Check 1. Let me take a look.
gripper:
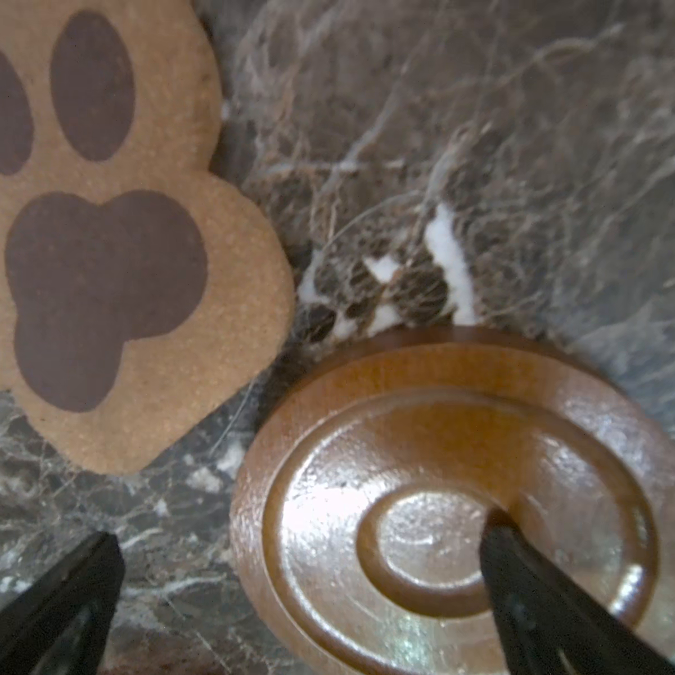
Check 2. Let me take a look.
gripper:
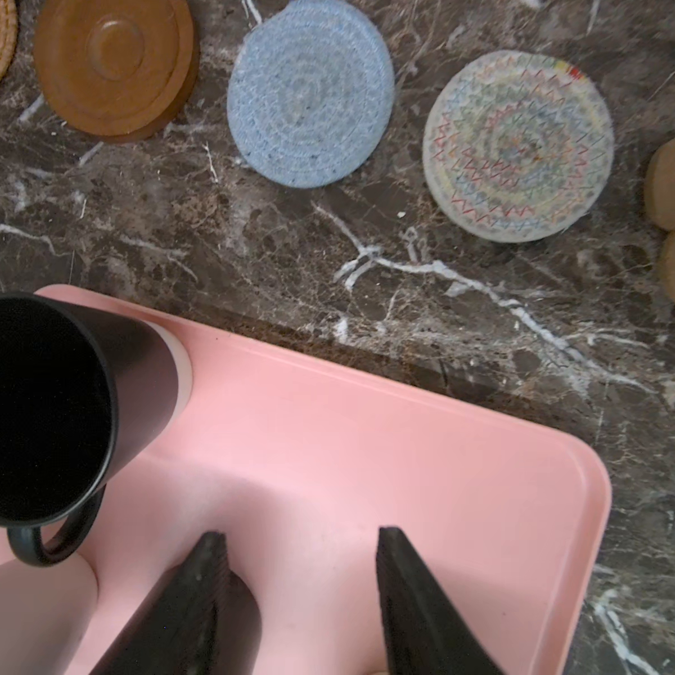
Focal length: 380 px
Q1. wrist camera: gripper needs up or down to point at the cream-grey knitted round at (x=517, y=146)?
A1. The gripper should go up.

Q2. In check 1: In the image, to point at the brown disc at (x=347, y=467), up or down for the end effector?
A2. Should be up.

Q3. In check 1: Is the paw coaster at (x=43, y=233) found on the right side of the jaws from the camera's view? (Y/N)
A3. N.

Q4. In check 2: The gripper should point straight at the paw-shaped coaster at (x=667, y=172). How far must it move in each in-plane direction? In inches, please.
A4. About 8.3 inches to the right and 2.7 inches up.

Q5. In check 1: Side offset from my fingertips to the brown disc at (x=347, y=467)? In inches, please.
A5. Looks like 0.5 inches to the right.

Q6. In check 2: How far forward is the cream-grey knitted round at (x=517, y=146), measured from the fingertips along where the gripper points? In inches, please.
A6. 7.2 inches.

